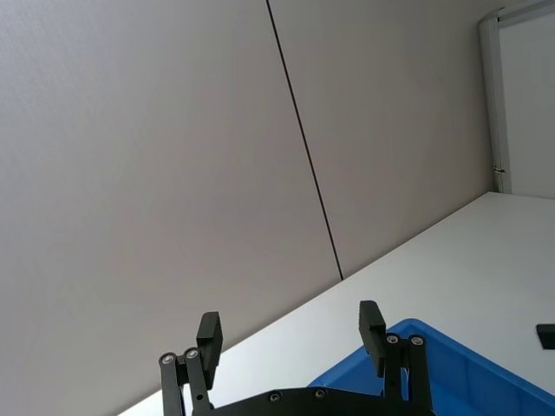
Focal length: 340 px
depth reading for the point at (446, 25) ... 640 mm
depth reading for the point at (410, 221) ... 677 mm
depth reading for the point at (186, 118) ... 456 mm
